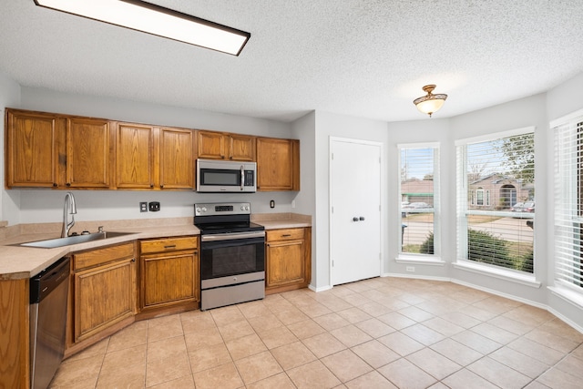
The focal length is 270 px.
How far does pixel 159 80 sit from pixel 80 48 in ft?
2.27

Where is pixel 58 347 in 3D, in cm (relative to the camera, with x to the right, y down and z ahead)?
(-169, 111, 194)

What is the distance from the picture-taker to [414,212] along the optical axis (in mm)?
4270

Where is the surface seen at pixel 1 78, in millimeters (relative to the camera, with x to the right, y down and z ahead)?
(-2749, -1096, 2531)

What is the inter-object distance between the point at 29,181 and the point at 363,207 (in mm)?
3999

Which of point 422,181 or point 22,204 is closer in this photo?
point 22,204

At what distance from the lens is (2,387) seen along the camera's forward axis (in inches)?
59.2

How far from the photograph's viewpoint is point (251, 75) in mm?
2627

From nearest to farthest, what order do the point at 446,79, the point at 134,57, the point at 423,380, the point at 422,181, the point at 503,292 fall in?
1. the point at 423,380
2. the point at 134,57
3. the point at 446,79
4. the point at 503,292
5. the point at 422,181

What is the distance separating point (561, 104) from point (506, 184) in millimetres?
1078

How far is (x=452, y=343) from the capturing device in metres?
2.39

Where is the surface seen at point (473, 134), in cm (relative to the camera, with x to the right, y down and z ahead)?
(258, -86, 380)

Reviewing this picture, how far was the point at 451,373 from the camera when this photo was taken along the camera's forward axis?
6.58ft

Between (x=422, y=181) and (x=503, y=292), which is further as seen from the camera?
(x=422, y=181)

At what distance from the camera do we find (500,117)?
11.5 ft

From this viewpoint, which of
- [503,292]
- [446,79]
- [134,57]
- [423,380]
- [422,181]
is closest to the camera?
[423,380]

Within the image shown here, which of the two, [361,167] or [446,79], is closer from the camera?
[446,79]

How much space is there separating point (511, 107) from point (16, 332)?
511 centimetres

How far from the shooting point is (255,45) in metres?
2.09

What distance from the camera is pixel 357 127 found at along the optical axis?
4.07 m

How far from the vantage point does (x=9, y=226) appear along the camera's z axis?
2.64 m

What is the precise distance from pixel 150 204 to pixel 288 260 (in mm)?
1944

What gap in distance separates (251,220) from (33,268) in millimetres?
2650
